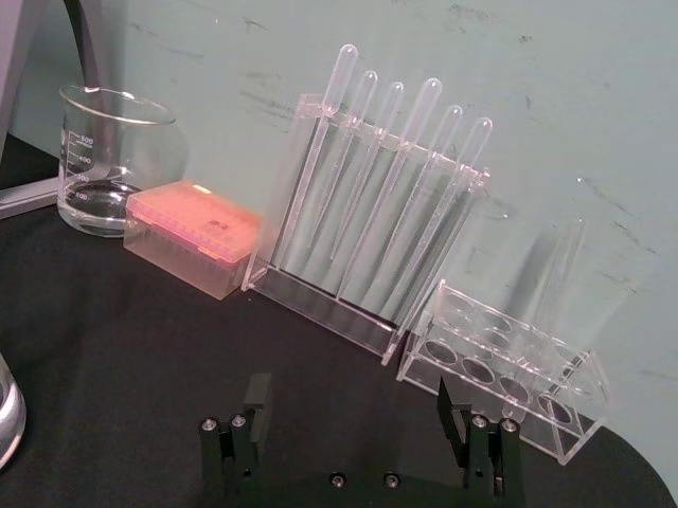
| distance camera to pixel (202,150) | 437 millimetres |
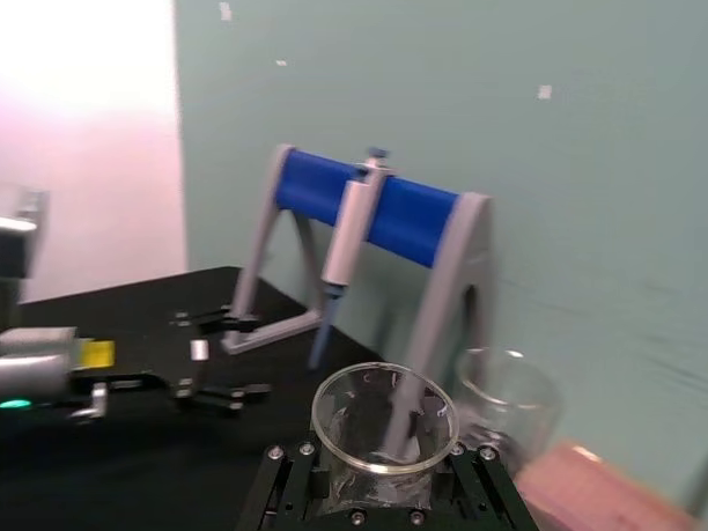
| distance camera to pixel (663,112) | 340 millimetres |
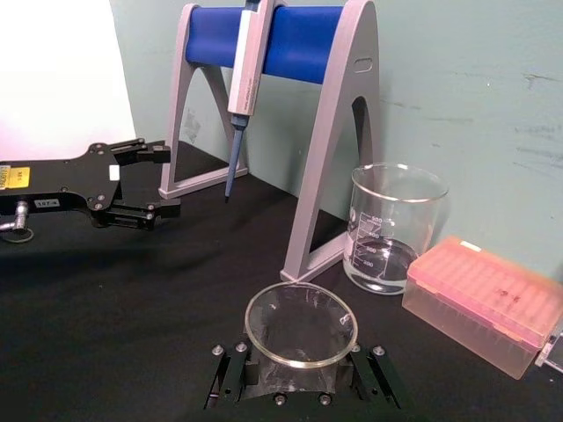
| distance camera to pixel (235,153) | 401 millimetres |
